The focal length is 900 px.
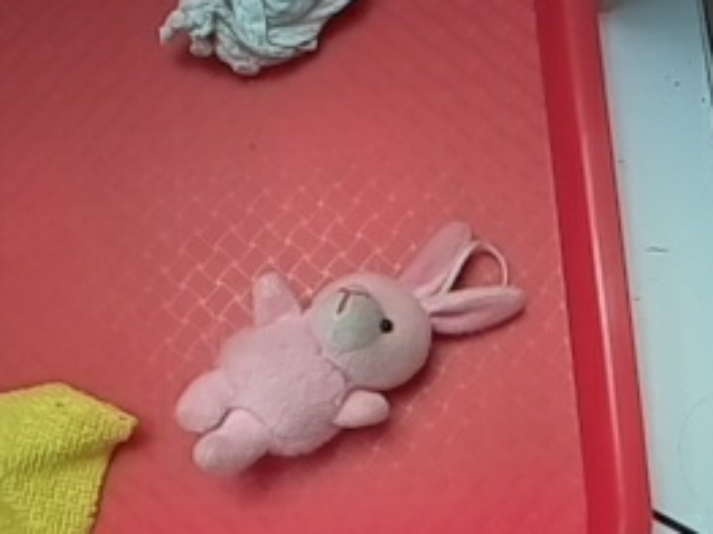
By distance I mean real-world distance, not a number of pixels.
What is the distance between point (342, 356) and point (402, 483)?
0.05 m

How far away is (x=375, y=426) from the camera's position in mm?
287

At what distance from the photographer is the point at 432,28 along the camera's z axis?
32.0 centimetres

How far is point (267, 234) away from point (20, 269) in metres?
0.09

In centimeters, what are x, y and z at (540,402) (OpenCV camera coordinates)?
(5.9, 4.3, 28.5)

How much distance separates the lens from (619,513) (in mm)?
264

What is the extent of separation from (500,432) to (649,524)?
2.17 inches

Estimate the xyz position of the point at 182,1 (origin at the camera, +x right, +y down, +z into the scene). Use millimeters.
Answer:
(-56, -86, 308)

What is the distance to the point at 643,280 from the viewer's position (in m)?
0.30

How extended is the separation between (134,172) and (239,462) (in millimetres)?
111

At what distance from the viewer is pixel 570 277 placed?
11.45 inches

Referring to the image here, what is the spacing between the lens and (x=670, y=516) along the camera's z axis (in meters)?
0.28

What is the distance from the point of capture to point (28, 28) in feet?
1.10

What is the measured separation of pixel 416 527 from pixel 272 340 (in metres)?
0.08

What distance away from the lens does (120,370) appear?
0.30m

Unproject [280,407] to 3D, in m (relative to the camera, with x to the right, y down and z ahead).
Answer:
(-0.023, 0.041, 0.263)

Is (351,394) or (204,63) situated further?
(204,63)

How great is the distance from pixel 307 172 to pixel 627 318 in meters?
0.12

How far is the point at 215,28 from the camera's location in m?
0.31
